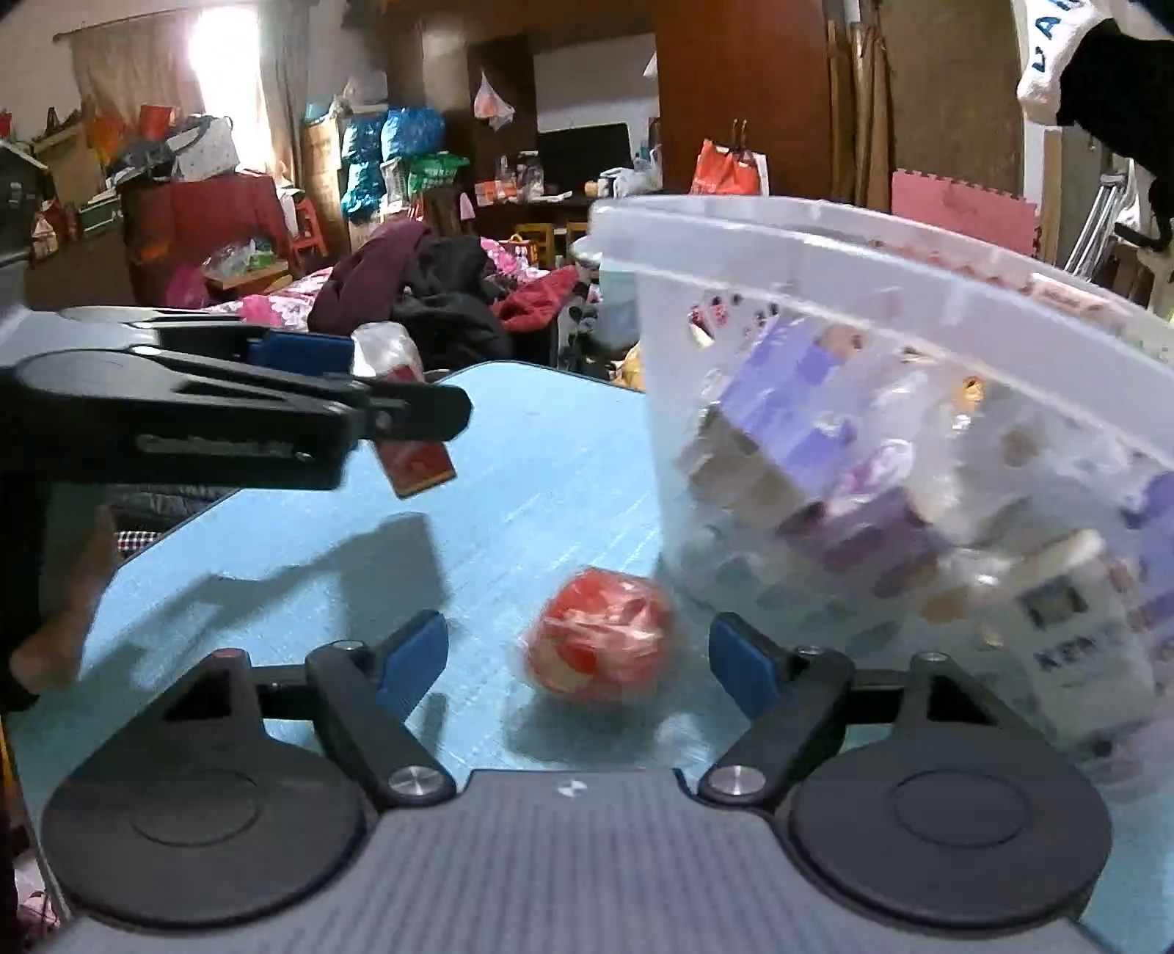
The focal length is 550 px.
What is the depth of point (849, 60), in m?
1.603
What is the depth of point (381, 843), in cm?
4.6
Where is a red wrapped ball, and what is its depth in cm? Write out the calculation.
Pixel: (599, 635)
Endpoints: (536, 623), (667, 651)
Size in the image = √((667 − 536)² + (651 − 623)²) = 134 px
Actual size ≈ 3.3 cm
Distance from the camera = focal length × actual size / size in the image = 550 × 3.3 / 134 = 13.5 cm
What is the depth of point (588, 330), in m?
1.181
